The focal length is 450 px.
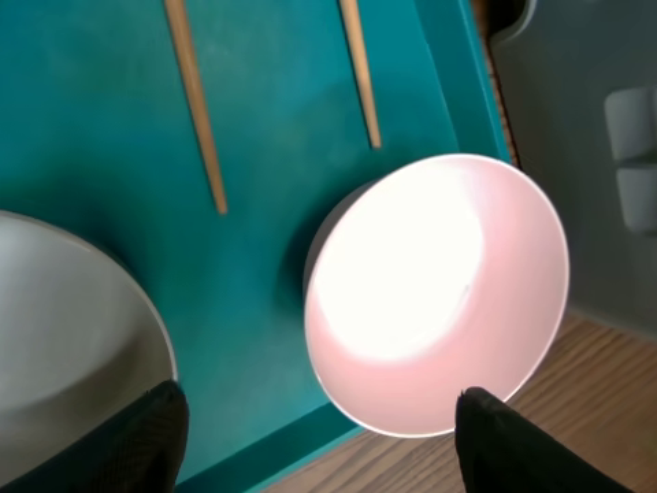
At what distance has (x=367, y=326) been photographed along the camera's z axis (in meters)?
0.214

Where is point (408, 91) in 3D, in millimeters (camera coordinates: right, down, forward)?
(37, -71, 204)

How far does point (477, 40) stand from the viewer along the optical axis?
0.640 feet

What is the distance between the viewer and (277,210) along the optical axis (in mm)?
200

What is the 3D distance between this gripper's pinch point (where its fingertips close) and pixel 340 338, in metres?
0.112

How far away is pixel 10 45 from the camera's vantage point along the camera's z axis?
0.159 meters

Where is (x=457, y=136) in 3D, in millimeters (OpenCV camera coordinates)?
(62, -53, 216)

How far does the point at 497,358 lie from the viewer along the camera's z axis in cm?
21.5

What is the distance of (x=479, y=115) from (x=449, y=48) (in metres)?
0.033

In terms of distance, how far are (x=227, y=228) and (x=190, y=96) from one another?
0.184 feet

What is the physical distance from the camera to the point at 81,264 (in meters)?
0.181

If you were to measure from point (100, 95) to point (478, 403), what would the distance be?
170mm

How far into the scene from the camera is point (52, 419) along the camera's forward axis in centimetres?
18.9

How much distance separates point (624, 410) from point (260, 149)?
302 millimetres

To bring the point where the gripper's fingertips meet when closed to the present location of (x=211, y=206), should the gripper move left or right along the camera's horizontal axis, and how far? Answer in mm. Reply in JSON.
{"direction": "left", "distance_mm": 49}

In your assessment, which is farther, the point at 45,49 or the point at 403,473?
the point at 403,473

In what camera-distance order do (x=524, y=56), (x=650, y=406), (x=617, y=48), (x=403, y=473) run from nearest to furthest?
(x=617, y=48)
(x=524, y=56)
(x=403, y=473)
(x=650, y=406)

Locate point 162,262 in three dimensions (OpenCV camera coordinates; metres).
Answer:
(-0.072, 0.007, 0.191)

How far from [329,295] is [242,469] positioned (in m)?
0.101

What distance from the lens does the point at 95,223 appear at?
180 mm

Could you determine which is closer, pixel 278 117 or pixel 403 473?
pixel 278 117

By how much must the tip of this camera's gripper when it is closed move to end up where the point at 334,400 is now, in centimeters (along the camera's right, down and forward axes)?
(0.4, 2.4, 7.3)

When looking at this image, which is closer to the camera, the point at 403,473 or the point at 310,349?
the point at 310,349

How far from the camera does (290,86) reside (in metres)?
0.190

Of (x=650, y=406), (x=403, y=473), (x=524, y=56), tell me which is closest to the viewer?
(x=524, y=56)

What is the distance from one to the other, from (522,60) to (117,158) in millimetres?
181

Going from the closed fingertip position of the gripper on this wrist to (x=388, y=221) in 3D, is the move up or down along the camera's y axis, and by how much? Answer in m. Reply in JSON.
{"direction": "up", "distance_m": 0.046}
